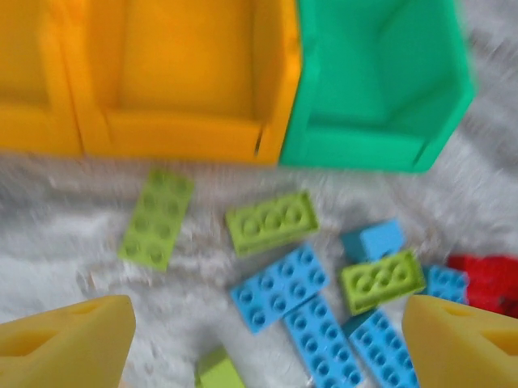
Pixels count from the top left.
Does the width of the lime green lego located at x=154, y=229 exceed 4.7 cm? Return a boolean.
False
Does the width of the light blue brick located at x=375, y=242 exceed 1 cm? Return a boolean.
True
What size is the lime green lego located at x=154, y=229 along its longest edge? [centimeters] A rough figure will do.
My estimate is 6 cm.
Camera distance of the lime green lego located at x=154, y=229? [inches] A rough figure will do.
It's about 8 in away.
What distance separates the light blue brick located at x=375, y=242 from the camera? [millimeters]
Depth: 220 mm.
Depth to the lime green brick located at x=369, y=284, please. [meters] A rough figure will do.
Its depth is about 0.24 m.
